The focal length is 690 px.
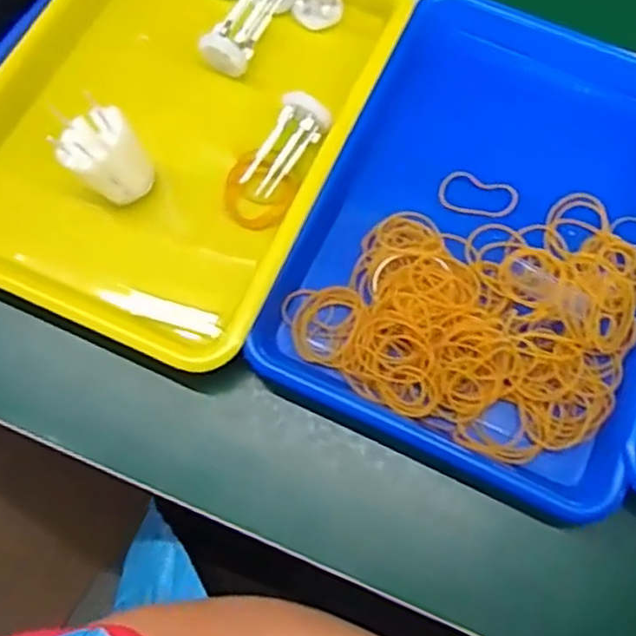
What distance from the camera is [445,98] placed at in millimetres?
535

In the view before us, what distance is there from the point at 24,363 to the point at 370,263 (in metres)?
0.245

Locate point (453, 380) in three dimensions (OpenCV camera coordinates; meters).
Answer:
(0.087, 0.036, 0.435)

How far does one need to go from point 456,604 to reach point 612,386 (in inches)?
6.46

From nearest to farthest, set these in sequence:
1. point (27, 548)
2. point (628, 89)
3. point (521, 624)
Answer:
point (521, 624)
point (628, 89)
point (27, 548)

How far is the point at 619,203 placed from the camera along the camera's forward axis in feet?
1.719

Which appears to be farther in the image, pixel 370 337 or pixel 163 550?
pixel 163 550

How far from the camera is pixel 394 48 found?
0.488m

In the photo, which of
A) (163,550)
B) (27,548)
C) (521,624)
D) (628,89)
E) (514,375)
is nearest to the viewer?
(521,624)

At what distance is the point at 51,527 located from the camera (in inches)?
34.44

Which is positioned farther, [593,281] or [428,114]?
[428,114]

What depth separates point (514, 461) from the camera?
429mm

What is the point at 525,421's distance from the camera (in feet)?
1.429

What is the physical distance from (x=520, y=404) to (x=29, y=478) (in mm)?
614

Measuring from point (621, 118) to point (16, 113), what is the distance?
45.6 centimetres

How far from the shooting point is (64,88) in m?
0.521

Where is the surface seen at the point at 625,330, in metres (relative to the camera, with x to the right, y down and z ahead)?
(0.203, 0.006, 0.446)

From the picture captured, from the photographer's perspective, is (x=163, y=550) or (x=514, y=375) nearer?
(x=514, y=375)

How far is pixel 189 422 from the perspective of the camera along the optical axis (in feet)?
1.503

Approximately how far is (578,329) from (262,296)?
0.655ft

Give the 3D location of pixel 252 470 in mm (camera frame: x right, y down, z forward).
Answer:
(-37, 89, 432)

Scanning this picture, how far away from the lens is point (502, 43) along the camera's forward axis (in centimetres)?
51.3
